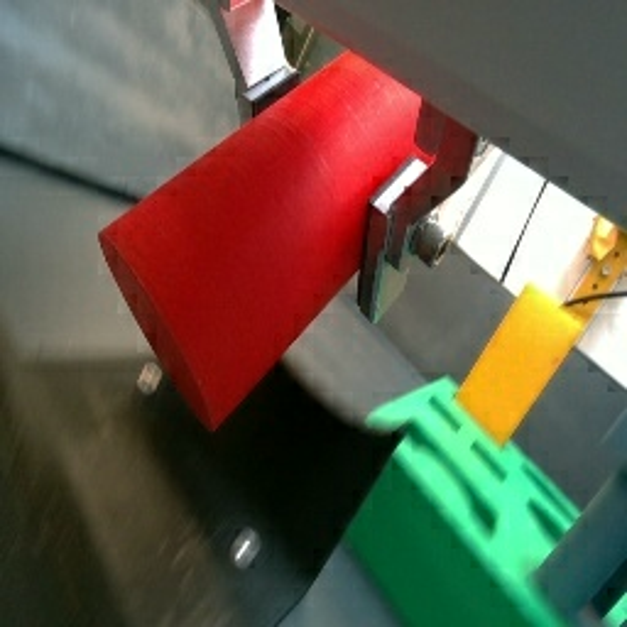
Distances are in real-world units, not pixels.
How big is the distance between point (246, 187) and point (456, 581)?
0.166 metres

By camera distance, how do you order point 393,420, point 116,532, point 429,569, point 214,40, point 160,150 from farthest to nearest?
1. point 214,40
2. point 160,150
3. point 393,420
4. point 429,569
5. point 116,532

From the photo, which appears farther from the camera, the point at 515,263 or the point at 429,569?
the point at 515,263

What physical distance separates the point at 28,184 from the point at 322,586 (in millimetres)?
267

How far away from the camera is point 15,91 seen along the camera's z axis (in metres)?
0.269

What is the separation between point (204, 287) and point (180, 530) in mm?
87

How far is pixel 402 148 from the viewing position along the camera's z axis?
11.7 cm

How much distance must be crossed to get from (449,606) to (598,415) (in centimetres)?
40.2

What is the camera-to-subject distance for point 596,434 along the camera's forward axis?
0.457 meters

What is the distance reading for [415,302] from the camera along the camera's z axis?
57.4cm

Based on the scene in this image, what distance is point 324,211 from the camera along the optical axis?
0.342 feet

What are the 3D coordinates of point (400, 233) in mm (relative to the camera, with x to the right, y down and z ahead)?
(27, -17, 110)

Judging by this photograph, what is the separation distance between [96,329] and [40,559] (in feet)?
0.356

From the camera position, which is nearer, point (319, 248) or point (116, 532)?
point (319, 248)

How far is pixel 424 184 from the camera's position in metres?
0.105

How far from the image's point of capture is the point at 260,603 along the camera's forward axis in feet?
0.464

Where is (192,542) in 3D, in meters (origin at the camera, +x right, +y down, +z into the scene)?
(-0.043, 0.064, 0.142)

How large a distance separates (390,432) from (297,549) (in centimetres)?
5.9

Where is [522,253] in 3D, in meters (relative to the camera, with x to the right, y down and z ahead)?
(0.340, -0.071, 0.596)

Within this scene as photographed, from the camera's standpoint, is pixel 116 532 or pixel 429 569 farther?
pixel 429 569

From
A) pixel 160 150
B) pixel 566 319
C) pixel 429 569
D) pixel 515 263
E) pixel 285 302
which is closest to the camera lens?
pixel 285 302

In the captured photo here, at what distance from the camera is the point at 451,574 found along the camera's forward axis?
7.02 inches

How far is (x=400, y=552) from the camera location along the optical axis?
0.191m
